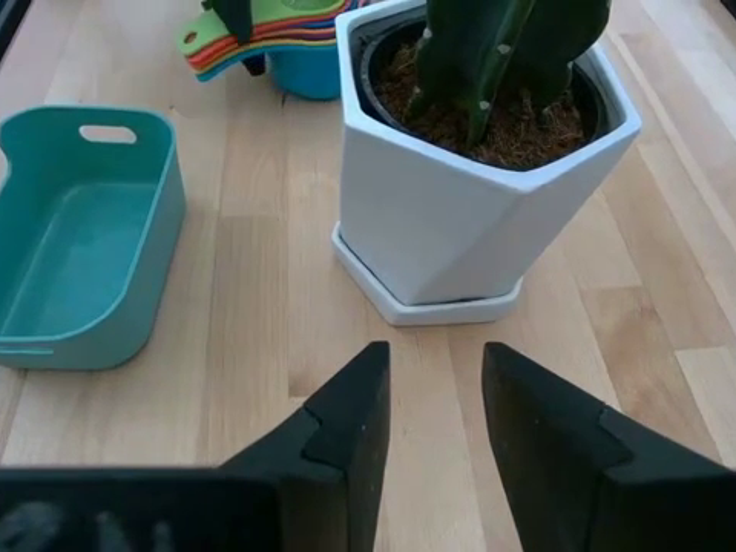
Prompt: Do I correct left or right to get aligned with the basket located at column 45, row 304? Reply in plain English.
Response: Should be left.

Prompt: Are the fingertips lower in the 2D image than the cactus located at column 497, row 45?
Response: Yes.

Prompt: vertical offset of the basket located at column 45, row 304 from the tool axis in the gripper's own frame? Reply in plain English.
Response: The up/down offset of the basket located at column 45, row 304 from the tool axis, in the gripper's own frame, is 6.3 centimeters down.

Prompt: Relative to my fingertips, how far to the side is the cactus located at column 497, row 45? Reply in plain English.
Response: 2.6 centimeters right to line up with the cactus located at column 497, row 45.

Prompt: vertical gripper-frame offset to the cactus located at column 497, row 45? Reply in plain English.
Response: The cactus located at column 497, row 45 is 7.0 centimeters up.

